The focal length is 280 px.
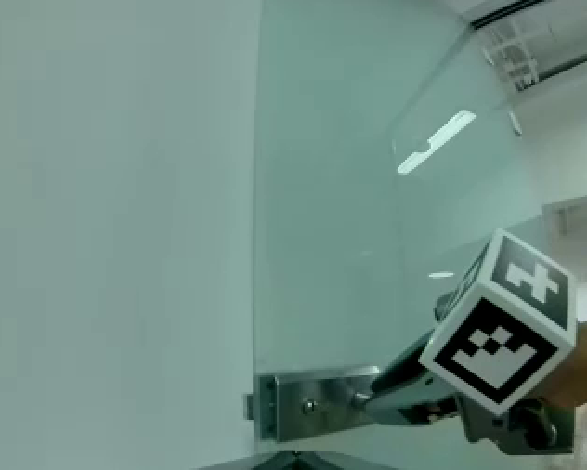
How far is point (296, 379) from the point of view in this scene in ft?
0.863

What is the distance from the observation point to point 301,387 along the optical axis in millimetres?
262

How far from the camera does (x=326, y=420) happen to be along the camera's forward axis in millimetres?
263

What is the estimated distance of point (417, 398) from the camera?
19.3 cm

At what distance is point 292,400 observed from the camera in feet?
0.833

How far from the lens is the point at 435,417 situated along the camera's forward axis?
0.185 metres

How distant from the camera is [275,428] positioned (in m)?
0.241

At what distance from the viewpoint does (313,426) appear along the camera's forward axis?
25.4 cm
